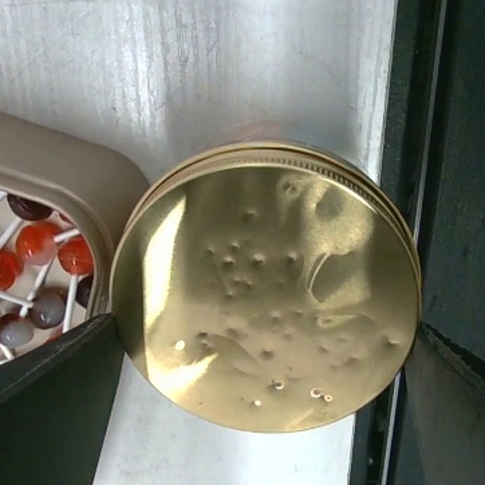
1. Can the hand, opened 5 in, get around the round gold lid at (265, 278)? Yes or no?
yes
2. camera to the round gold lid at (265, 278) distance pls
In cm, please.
13.1 cm
